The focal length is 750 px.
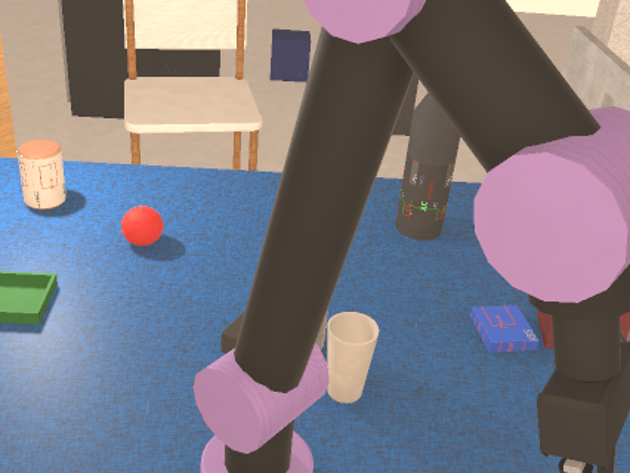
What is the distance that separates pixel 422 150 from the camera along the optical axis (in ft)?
4.260

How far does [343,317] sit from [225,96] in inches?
67.57

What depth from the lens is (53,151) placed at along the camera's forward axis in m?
1.332

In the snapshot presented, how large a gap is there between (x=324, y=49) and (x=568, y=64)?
104.9 centimetres

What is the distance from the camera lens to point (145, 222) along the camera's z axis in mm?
1262

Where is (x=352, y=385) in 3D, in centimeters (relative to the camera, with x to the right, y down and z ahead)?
(5.0, 19.7, 100.3)

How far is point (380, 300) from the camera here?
1224 mm

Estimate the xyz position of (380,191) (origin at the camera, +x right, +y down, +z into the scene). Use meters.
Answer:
(0.135, -0.092, 1.535)

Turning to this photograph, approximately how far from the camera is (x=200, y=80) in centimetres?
269.3

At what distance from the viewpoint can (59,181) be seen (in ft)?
4.473

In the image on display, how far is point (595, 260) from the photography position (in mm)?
452

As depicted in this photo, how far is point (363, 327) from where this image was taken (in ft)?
3.332

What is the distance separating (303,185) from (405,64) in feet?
0.433

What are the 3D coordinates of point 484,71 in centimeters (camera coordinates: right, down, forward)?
(10.7, -10.4, 47.3)

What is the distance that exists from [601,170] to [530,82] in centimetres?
7.5

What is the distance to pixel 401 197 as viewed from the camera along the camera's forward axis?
138.0cm
